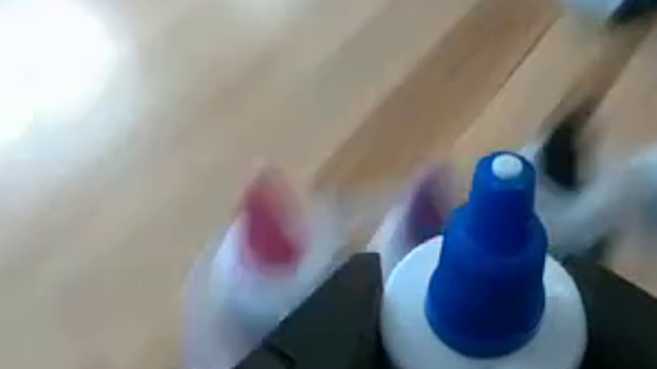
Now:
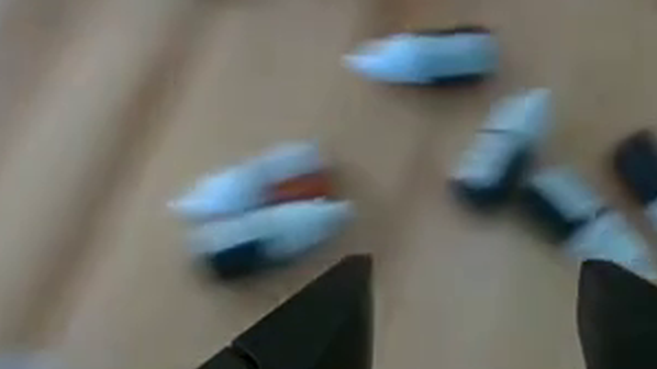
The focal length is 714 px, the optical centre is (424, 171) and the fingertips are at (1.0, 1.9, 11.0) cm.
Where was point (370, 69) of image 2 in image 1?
out of view
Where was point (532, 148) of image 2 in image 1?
out of view
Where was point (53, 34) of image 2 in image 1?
[506, 49]
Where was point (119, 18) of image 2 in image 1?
[553, 50]
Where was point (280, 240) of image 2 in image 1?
out of view
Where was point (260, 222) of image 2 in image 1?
out of view
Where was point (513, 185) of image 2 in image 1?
out of view
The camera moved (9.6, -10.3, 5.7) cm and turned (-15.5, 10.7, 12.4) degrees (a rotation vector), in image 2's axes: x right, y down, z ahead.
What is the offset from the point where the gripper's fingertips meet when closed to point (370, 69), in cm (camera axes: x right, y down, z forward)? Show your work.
Match in image 1: out of view, so can't triangulate
Depth by eye ≈ 25.6 cm
Right of the camera = (x − centre x) × depth / focal length = (370 − 424) × 25.6 / 714 = -1.9 cm
Down from the camera = (y − centre y) × depth / focal length = (69 − 171) × 25.6 / 714 = -3.7 cm
From the fingertips = (right, down, depth) − fingertips = (-1.9, -3.7, 25.6) − (1.0, 1.9, 11.0) = (-2.9, -5.6, 14.6) cm
Between the fingers? no
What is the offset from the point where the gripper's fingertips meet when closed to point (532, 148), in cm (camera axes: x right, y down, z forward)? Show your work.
Match in image 1: out of view, so can't triangulate
Depth by eye ≈ 24.5 cm
Right of the camera = (x − centre x) × depth / focal length = (532 − 424) × 24.5 / 714 = 3.7 cm
Down from the camera = (y − centre y) × depth / focal length = (148 − 171) × 24.5 / 714 = -0.8 cm
From the fingertips = (right, down, depth) − fingertips = (3.7, -0.8, 24.5) − (1.0, 1.9, 11.0) = (2.7, -2.7, 13.5) cm
Between the fingers? no
